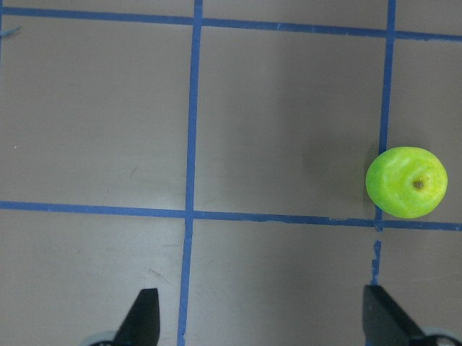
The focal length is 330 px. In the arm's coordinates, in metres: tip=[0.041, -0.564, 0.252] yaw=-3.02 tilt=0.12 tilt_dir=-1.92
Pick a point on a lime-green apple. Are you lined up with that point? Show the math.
Lime-green apple: pixel (406, 179)
Spot straight below the gripper: (233, 219)
Offset right in the image ≈ 0.184 m
Offset up in the image ≈ 0.048 m
Image right, in the arm's axes = (cos(yaw), sin(yaw)) = (cos(-3.02), sin(-3.02)) = (-0.993, -0.121)
Image up, in the arm's axes = (-sin(yaw), cos(yaw)) = (0.121, -0.993)
Move = offset right * image right + offset up * image up = 0.184 * (-0.993, -0.121) + 0.048 * (0.121, -0.993) = (-0.177, -0.070) m
New position = tip + move = (0.041, -0.564) + (-0.177, -0.070) = (-0.136, -0.634) m
Distance to move = sqrt((-0.177)^2 + (-0.070)^2) = 0.190 m
Lined up (within 0.02 m)? 0.190 >= 0.02, so no
